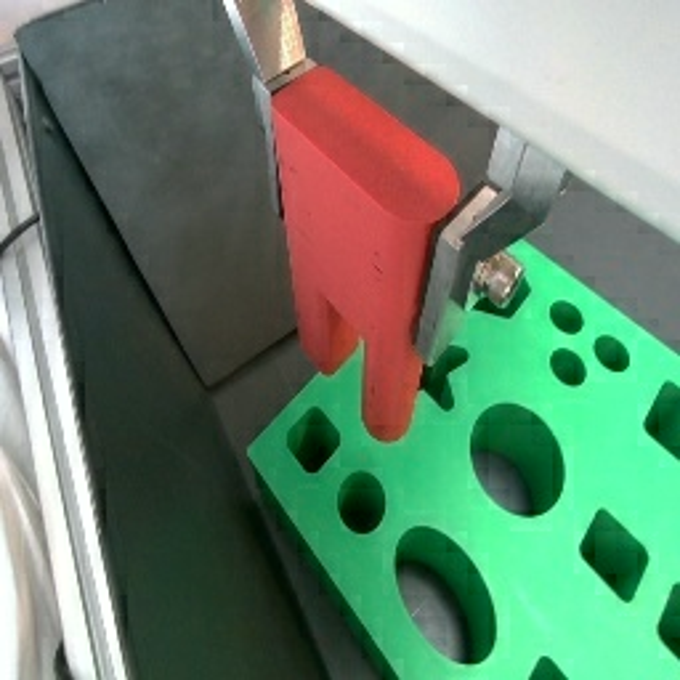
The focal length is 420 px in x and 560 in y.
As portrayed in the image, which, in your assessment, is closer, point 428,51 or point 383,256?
point 428,51

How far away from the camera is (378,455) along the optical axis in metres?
0.24

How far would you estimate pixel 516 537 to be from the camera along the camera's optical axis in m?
0.21

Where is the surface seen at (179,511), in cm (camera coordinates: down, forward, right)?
(5.4, 17.7, -6.5)

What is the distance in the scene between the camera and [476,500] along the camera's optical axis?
22.5 centimetres

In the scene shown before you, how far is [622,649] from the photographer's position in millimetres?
191

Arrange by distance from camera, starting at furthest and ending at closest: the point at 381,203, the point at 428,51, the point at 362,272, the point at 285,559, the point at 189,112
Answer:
1. the point at 189,112
2. the point at 285,559
3. the point at 362,272
4. the point at 381,203
5. the point at 428,51

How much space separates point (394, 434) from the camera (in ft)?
0.62

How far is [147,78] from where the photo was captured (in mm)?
280

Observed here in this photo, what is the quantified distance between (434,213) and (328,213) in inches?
1.52

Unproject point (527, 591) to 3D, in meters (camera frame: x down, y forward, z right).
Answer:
(0.092, 0.204, 0.096)

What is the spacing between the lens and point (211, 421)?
28.8 centimetres

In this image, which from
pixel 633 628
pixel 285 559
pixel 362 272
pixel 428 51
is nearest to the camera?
pixel 428 51

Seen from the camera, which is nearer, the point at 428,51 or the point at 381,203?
the point at 428,51

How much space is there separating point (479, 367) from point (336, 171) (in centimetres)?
17.6

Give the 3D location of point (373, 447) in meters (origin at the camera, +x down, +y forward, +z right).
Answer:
(0.046, 0.241, 0.024)

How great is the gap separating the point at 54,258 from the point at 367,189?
0.15m

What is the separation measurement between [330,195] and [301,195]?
17mm

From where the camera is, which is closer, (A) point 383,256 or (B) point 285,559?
(A) point 383,256

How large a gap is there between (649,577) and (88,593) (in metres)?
0.33

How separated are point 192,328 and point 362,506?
15.5cm

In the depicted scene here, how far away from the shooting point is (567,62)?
6.0cm

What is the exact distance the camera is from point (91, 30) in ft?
0.87
